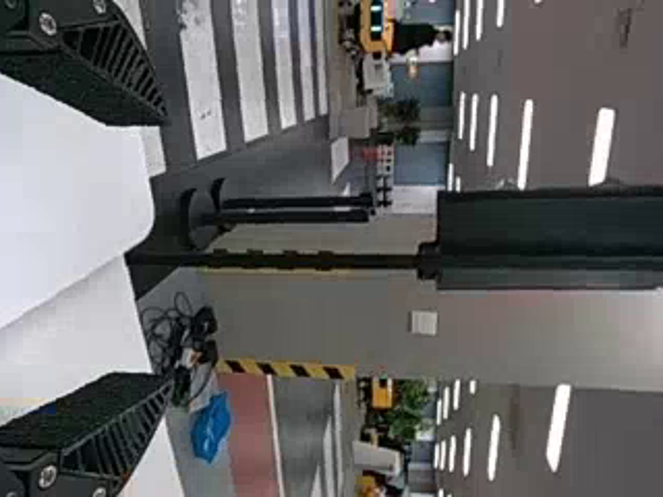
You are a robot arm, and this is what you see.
[request] Estimate how far from the lens the point at 585,179 is. A rough figure will do.
[reply] Approximately 4.0m.
[request] I want to know how far the point at 620,30 is from the camera. A rough figure will do.
[reply] Approximately 3.3m.
[request] Depth difference? the point at 492,148 vs. the point at 17,375. A rough figure will do.
[reply] Approximately 7.3m.
[request] What's the depth to the point at 479,342? A rough figure will do.
[reply] Approximately 2.2m.
[request] what depth is the point at 647,92 at
A rough figure will do.
[reply] Approximately 3.0m.
[request] Checking: how far is the point at 444,158 from my camera right now? A rough figure will do.
[reply] Approximately 13.8m.
[request] How far is the point at 479,342 located from the point at 647,92? A rough figure will do.
[reply] Approximately 2.2m.
